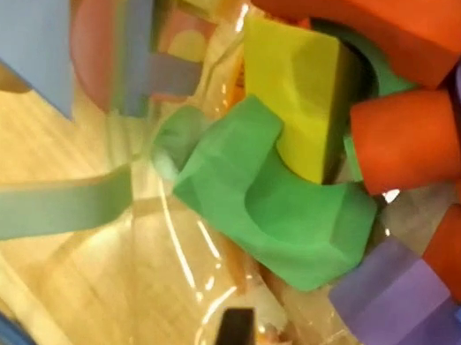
<question>How wide does the purple block located at (390, 291) measure?</question>
<answer>0.036 m</answer>
<question>Give me the depth of the purple block located at (390, 291).</question>
<answer>0.232 m</answer>
